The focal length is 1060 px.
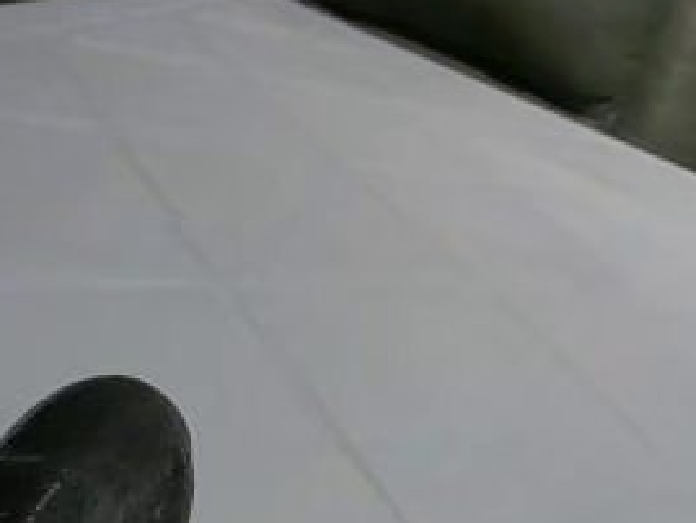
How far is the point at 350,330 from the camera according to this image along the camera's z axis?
31.4 cm

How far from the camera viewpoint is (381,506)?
22.9 cm

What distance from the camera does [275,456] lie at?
0.234 meters

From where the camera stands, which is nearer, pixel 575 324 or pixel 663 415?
pixel 663 415

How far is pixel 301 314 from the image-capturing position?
31.2cm

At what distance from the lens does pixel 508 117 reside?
752 millimetres

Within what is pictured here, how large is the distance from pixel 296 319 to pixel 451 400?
5.1cm

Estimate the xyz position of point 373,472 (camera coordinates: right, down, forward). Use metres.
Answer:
(0.006, 0.049, 0.243)

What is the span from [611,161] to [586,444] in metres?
0.474

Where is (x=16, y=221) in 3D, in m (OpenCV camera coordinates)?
(-0.091, -0.011, 0.302)

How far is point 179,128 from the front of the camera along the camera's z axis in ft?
1.443

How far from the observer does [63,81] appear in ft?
1.445

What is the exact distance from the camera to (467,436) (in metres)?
0.277

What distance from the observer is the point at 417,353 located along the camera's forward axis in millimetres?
316

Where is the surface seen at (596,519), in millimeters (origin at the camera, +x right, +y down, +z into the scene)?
(63, 65, 258)

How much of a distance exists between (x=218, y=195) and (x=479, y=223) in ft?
0.449

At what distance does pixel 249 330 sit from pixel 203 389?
4.1 centimetres

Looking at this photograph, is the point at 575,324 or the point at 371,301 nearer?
the point at 371,301

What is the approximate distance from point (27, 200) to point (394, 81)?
43.1 centimetres

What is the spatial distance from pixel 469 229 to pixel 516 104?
340 mm
